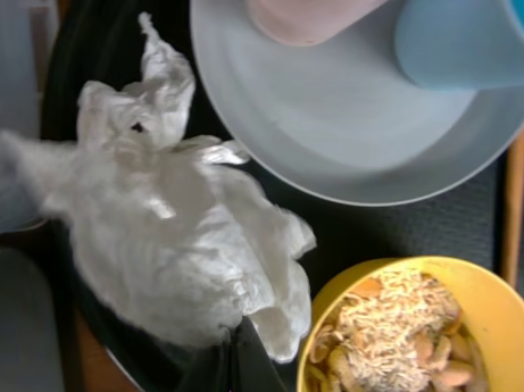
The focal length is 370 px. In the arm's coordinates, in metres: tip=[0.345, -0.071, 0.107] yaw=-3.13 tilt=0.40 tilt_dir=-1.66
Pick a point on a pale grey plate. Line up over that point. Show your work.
Pale grey plate: pixel (373, 141)
Where the gripper would land: (224, 254)
Offset right in the image ~ 0.084 m
Offset up in the image ~ 0.064 m
Image right, in the arm's axes = (cos(yaw), sin(yaw)) = (cos(-3.13), sin(-3.13)) = (-1.000, -0.012)
Image up, in the arm's axes = (-sin(yaw), cos(yaw)) = (0.012, -1.000)
Move = offset right * image right + offset up * image up = 0.084 * (-1.000, -0.012) + 0.064 * (0.012, -1.000) = (-0.083, -0.065) m
Target = tip + move = (0.345, -0.071) + (-0.083, -0.065) = (0.262, -0.136) m
Distance to move = sqrt((-0.083)**2 + (-0.065)**2) = 0.105 m
Lined up to begin with (within 0.02 m)? 0.105 >= 0.02, so no
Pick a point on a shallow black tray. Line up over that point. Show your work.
Shallow black tray: pixel (449, 225)
Where the gripper would land: (224, 254)
Offset right in the image ~ 0.132 m
Offset up in the image ~ 0.016 m
Image right, in the arm's axes = (cos(yaw), sin(yaw)) = (cos(-3.13), sin(-3.13)) = (-1.000, -0.012)
Image up, in the arm's axes = (-sin(yaw), cos(yaw)) = (0.012, -1.000)
Move = offset right * image right + offset up * image up = 0.132 * (-1.000, -0.012) + 0.016 * (0.012, -1.000) = (-0.132, -0.018) m
Target = tip + move = (0.345, -0.071) + (-0.132, -0.018) = (0.213, -0.089) m
Distance to move = sqrt((-0.132)**2 + (-0.018)**2) = 0.133 m
Lined up to begin with (within 0.02 m)? 0.133 >= 0.02, so no
